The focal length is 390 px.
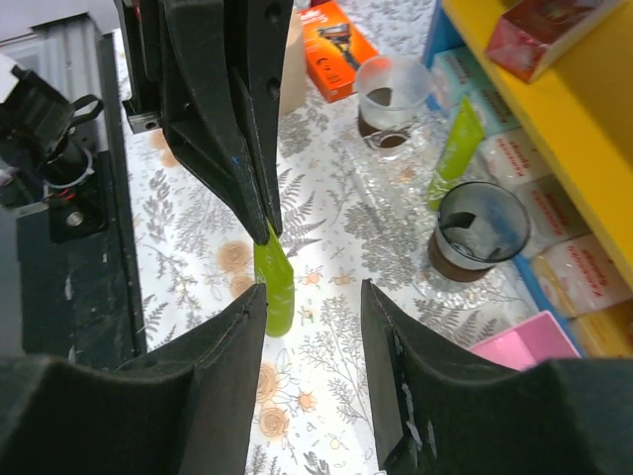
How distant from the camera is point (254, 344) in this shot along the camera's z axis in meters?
0.12

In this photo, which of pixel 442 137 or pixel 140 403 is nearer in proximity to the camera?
pixel 140 403

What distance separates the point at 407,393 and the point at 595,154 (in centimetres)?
36.5

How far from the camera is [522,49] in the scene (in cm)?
35.3

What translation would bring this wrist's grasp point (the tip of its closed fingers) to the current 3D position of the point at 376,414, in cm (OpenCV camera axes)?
(1.8, 3.0, -3.9)

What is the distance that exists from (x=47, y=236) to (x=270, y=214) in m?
0.42

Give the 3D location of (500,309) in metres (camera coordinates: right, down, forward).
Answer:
(0.203, 0.074, 0.426)

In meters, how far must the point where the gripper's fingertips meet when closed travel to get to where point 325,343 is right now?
0.28

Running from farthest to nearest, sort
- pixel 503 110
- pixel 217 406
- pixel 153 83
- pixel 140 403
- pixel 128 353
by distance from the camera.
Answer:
pixel 503 110 > pixel 128 353 > pixel 153 83 > pixel 217 406 > pixel 140 403

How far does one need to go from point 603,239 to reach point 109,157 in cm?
58.0

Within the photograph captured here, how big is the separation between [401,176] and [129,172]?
362mm

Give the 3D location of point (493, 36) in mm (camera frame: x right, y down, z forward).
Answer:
(168, -196, 367)

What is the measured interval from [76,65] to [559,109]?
684 mm

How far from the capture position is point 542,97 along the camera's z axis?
0.37 m

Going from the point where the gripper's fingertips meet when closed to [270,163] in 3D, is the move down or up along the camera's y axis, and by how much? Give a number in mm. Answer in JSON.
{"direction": "up", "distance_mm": 59}

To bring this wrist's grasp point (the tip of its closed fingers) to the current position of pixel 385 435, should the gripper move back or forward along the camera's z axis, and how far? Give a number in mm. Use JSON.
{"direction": "back", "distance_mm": 53}

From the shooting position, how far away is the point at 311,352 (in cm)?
41.4

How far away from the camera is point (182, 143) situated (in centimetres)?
21.6

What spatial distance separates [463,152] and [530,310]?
194 mm

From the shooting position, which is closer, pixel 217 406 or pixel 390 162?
pixel 217 406

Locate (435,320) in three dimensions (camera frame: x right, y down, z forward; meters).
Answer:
(0.130, 0.085, 0.424)

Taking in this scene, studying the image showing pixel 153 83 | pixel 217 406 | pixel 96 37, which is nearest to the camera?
pixel 217 406

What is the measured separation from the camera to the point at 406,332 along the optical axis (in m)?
0.10

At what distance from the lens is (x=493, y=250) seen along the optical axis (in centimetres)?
39.3

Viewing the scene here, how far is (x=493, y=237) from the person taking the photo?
393mm

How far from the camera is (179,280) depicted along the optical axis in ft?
1.49

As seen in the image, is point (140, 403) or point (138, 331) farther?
point (138, 331)
